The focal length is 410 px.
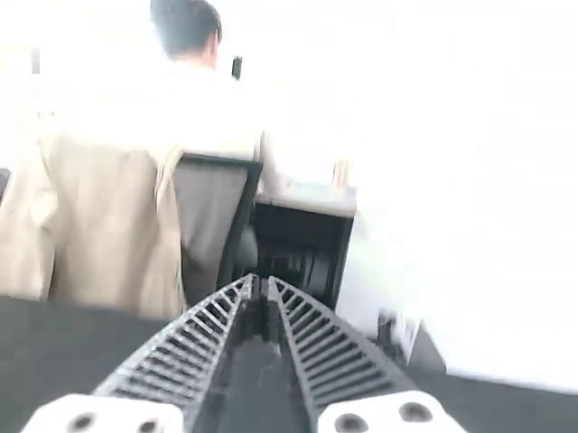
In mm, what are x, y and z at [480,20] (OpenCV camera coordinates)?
(443, -427, 924)

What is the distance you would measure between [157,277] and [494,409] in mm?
578

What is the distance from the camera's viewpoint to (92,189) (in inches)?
29.91

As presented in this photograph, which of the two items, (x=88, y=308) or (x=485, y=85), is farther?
(x=485, y=85)

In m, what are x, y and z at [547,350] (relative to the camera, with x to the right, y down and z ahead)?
(0.508, 0.270, 0.789)

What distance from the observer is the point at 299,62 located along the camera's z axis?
1.257 metres

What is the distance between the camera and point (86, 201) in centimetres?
76.1

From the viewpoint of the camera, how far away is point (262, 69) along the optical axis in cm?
130.0

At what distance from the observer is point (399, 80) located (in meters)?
1.064

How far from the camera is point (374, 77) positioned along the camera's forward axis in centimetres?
111.9

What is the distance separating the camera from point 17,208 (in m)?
0.758

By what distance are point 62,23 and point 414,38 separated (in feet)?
3.501

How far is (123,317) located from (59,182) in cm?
36.0

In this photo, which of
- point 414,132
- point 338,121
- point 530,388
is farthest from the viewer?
point 338,121

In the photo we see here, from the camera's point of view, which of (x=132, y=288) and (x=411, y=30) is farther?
(x=411, y=30)

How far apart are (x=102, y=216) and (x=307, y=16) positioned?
2.832 feet

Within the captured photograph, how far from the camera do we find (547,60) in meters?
0.835

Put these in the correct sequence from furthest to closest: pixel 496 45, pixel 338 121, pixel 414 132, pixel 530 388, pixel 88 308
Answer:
pixel 338 121 → pixel 414 132 → pixel 496 45 → pixel 88 308 → pixel 530 388

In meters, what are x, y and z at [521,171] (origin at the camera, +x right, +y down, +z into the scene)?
(0.488, -0.079, 0.846)

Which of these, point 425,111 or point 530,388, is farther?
point 425,111

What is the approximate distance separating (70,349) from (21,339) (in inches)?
2.45

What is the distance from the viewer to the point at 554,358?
78.0cm

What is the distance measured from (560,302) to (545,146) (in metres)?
0.306
